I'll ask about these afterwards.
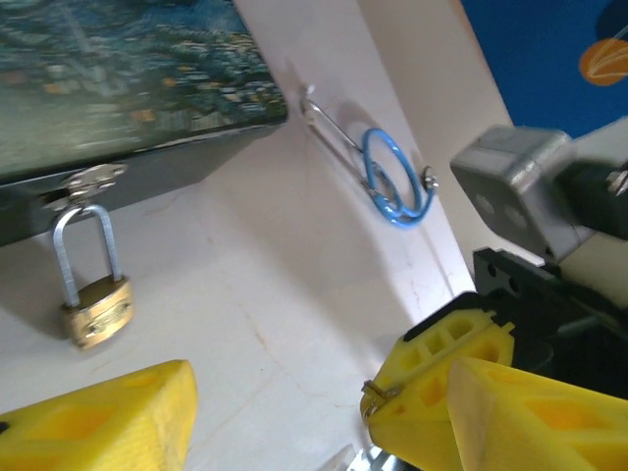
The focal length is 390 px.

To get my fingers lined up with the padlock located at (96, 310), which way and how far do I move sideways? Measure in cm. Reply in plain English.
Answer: To be in line with the padlock located at (96, 310), the fingertips should slide 10.0 centimetres to the left.
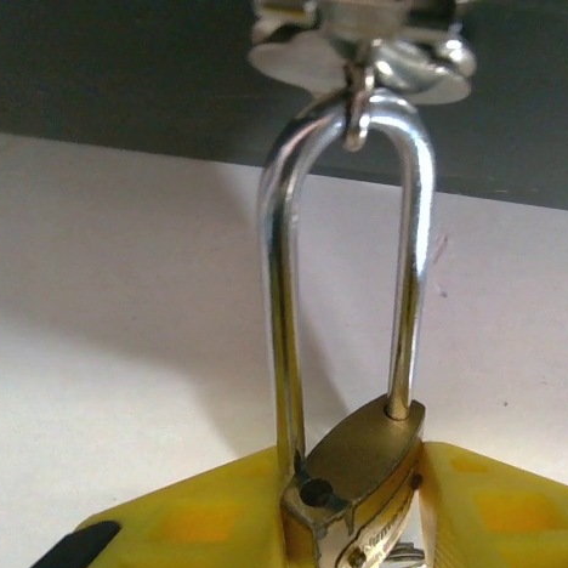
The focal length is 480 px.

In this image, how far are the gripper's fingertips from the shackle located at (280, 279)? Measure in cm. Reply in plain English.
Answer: Distance from the claw tips to the shackle located at (280, 279) is estimated at 4.8 centimetres.
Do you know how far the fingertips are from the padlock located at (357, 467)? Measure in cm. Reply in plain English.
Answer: From the fingertips, the distance to the padlock located at (357, 467) comes to 1.5 centimetres.
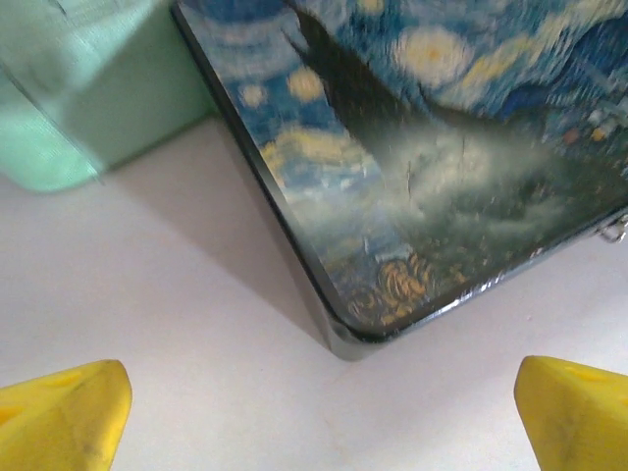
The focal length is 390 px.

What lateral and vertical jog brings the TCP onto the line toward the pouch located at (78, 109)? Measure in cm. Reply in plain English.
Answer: For the TCP to aim directly at the pouch located at (78, 109), the required in-plane correction is 11.5 centimetres to the left and 4.7 centimetres up.
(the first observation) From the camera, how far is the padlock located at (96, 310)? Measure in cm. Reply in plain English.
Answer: The padlock located at (96, 310) has a depth from the camera of 17.2 centimetres.
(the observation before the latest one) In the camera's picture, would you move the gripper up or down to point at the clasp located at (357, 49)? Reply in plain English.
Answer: For the fingers to point right at the clasp located at (357, 49), the wrist-cam view says move up.
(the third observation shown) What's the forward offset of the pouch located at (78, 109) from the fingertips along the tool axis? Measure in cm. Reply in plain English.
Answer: The axial distance from the jaws to the pouch located at (78, 109) is 12.1 centimetres.
